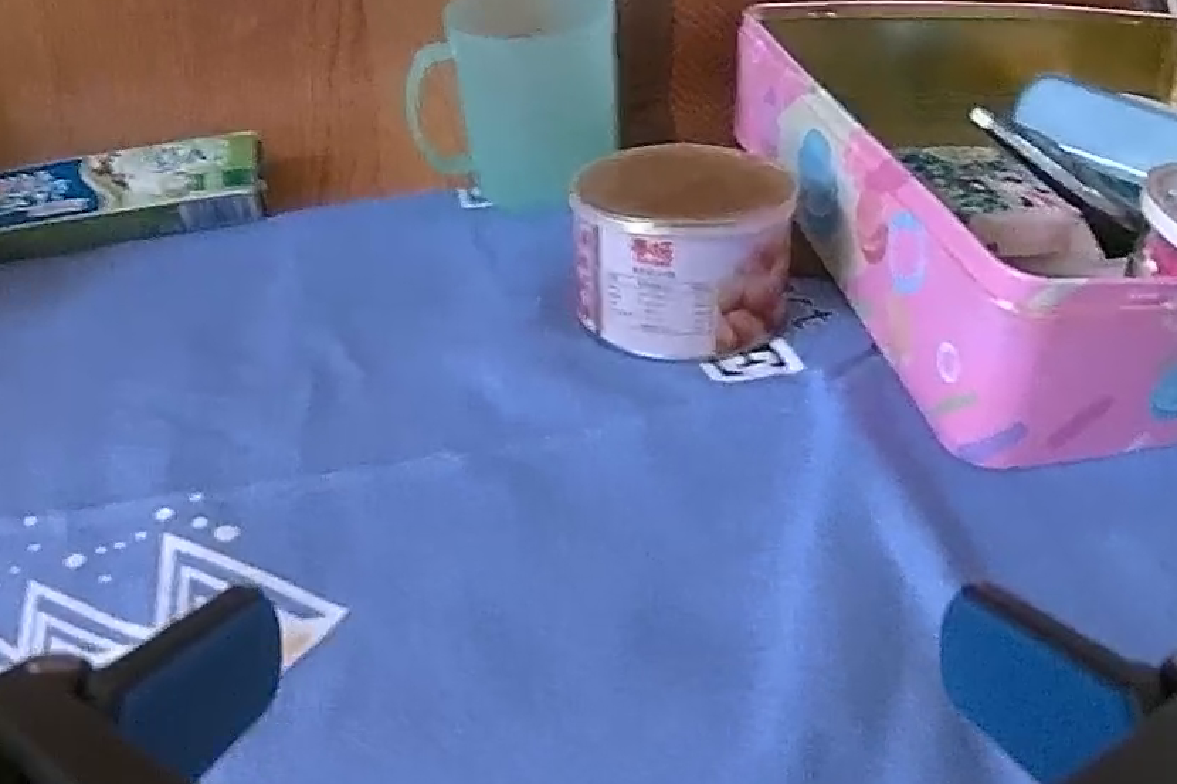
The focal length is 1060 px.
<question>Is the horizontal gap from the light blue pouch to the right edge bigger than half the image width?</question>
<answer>No.</answer>
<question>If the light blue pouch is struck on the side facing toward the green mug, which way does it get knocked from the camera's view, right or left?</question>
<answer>Right.</answer>
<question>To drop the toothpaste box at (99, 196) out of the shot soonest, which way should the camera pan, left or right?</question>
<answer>Right.</answer>
